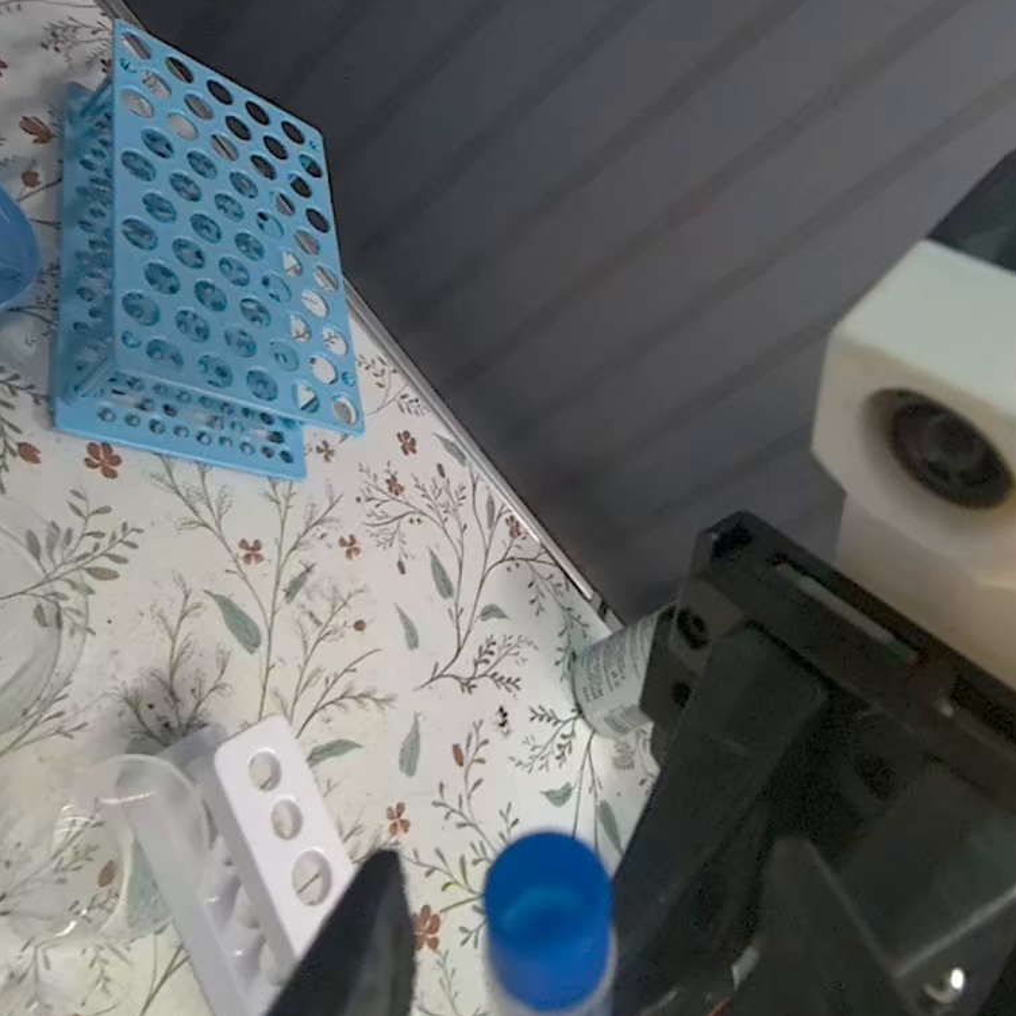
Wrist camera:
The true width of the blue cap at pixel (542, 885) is 1.2 centimeters.
